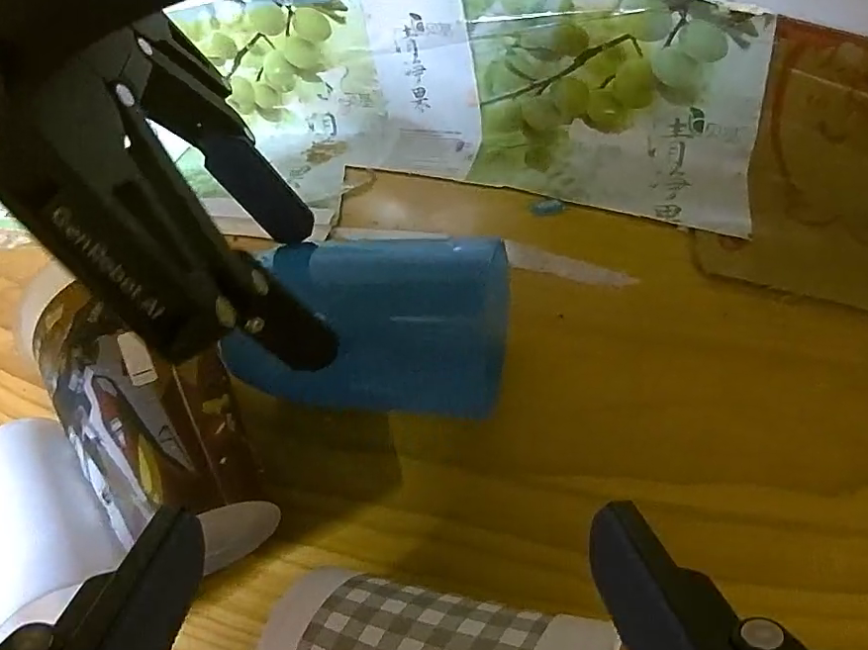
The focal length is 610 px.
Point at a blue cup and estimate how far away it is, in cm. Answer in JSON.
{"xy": [420, 313], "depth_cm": 20.2}
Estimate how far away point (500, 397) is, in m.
0.239
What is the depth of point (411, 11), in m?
0.288
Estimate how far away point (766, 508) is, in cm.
18.8
